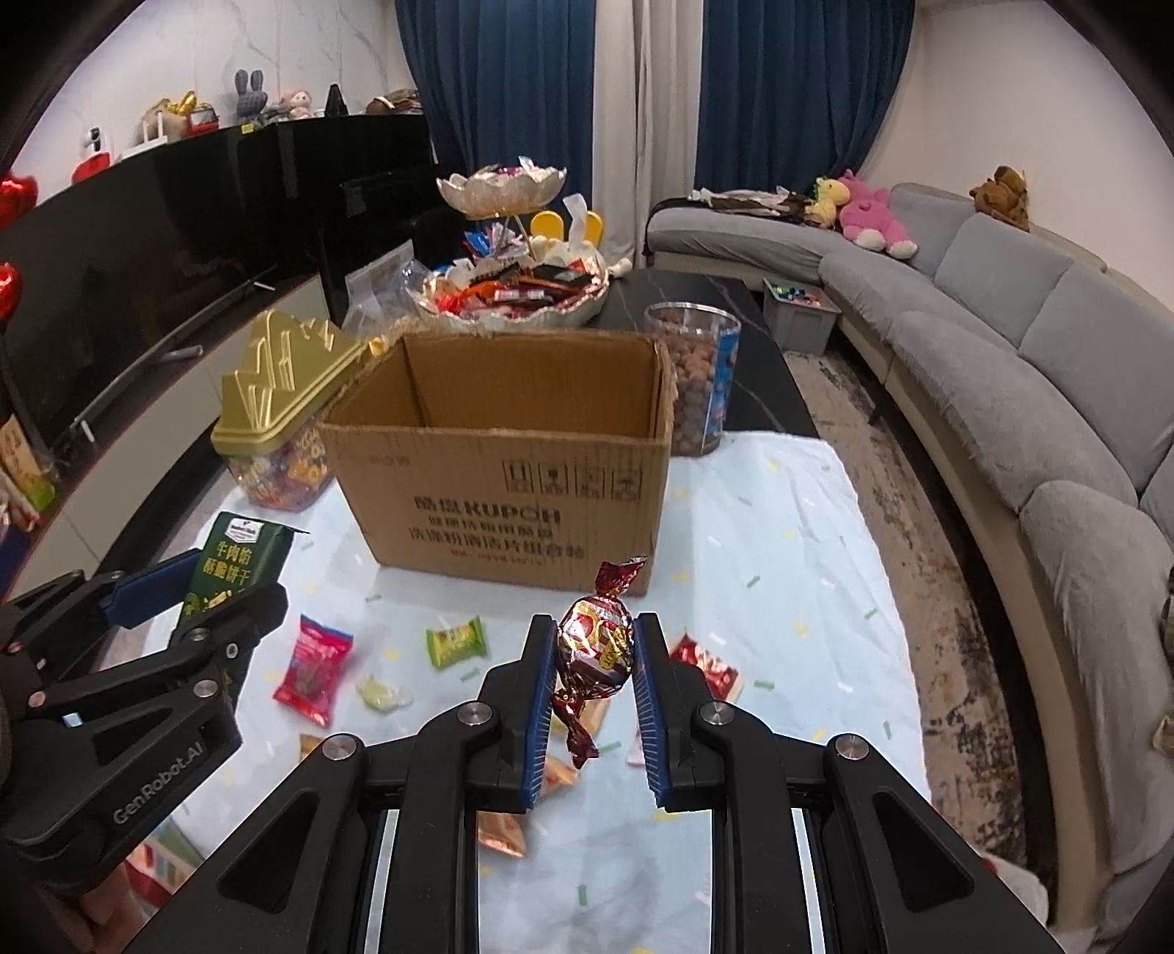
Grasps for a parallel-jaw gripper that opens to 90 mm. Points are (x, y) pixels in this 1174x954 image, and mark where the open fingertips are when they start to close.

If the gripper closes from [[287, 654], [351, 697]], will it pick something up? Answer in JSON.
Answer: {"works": true}

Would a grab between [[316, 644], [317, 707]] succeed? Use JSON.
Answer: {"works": false, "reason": "too_narrow"}

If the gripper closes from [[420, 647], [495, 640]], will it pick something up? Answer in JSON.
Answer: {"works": true}

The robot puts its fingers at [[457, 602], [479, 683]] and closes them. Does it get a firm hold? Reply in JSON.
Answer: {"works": false, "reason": "blocked"}

